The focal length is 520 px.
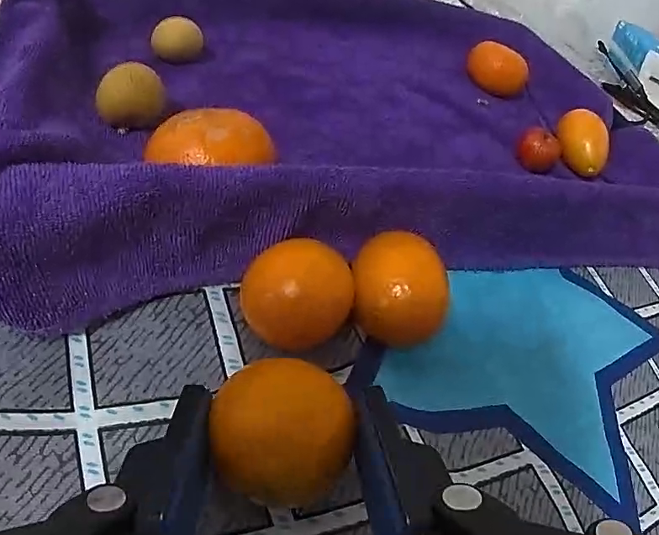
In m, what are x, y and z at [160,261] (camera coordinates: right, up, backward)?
(-0.046, 0.002, -0.136)

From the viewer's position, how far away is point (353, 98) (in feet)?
0.818

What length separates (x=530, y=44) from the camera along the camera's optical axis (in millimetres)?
340

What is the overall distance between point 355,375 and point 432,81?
20.9cm

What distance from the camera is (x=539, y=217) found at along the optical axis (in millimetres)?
185

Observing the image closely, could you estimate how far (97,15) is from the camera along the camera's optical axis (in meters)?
0.236

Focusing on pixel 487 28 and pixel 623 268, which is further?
pixel 487 28

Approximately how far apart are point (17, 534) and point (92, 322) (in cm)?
7.8

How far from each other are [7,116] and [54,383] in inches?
3.25

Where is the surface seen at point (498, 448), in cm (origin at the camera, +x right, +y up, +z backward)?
(5.1, -5.4, -14.3)

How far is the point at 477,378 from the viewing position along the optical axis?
0.524 feet

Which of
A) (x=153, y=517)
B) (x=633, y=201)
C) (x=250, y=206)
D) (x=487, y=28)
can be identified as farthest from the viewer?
(x=487, y=28)

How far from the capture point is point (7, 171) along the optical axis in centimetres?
10.9

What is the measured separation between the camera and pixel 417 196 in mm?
158

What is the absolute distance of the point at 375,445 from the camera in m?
0.094

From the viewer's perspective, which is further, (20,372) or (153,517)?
(20,372)

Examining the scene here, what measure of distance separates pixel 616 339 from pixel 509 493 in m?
0.096

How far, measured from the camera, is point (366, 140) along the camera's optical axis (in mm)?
226

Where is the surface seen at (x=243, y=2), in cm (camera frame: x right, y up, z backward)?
(-4.8, 15.8, -27.5)

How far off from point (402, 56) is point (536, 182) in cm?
16.9

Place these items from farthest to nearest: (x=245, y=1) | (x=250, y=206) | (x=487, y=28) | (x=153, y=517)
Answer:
(x=487, y=28) > (x=245, y=1) > (x=250, y=206) > (x=153, y=517)

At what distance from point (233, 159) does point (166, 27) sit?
124 millimetres

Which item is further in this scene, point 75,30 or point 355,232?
point 75,30
